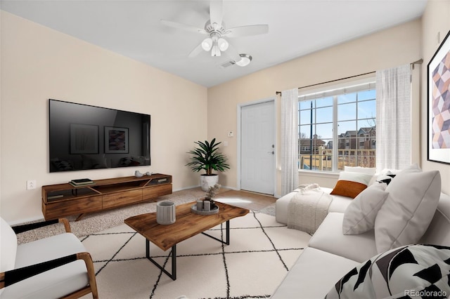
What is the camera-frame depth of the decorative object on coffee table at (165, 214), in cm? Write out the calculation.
Opposite edges: (166, 200), (165, 224)
Actual size across the view ≈ 20.9 cm
Size in pixels = √((166 − 165)² + (224 − 200)²) = 24 px
Focal length ≈ 190 px
Depth = focal length × actual size ÷ size in pixels = 190 × 20.9 ÷ 24 = 165.5 cm
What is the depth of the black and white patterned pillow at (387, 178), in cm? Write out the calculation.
Opposite edges: (390, 171), (380, 183)
Actual size across the view ≈ 14.2 cm
Size in pixels = √((390 − 380)² + (183 − 171)²) = 16 px
Depth = focal length × actual size ÷ size in pixels = 190 × 14.2 ÷ 16 = 168.6 cm
